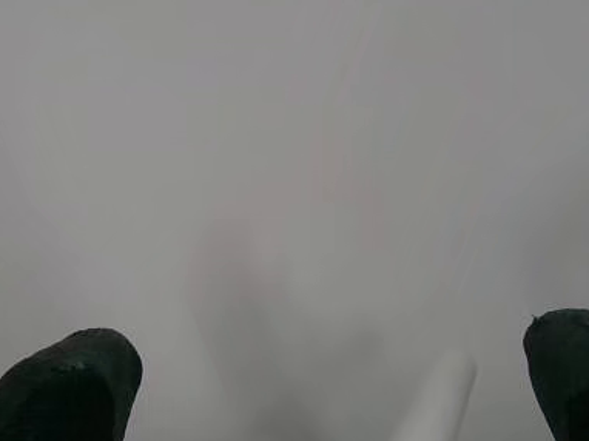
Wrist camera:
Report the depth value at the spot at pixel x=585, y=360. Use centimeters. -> The spot at pixel x=585, y=360 sits about 8.0 cm away.
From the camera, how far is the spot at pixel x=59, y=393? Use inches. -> 2.9 in or so.
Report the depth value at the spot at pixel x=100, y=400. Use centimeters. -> About 7.8 cm from the camera.
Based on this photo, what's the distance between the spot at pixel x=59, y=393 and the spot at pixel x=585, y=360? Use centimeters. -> 6.7 cm
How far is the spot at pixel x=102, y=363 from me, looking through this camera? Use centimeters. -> Somewhere near 8.3 cm.
